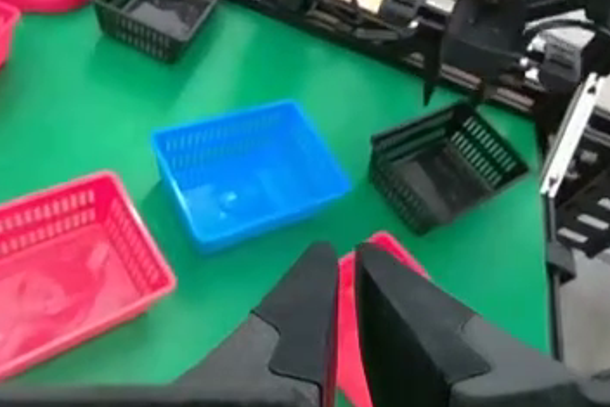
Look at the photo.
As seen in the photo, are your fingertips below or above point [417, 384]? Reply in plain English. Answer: In the photo, the fingertips are above point [417, 384].
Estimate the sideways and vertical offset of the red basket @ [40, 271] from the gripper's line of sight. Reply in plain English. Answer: Roughly 20.9 cm left and 17.0 cm down.
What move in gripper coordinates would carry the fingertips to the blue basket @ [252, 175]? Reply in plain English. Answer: It's 5.3 cm left, 14.1 cm down and 41.7 cm forward in the gripper's frame.
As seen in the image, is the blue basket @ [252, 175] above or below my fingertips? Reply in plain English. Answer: In the image, the blue basket @ [252, 175] is above the fingertips.
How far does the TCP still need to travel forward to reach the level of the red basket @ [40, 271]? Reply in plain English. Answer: 28.5 cm.
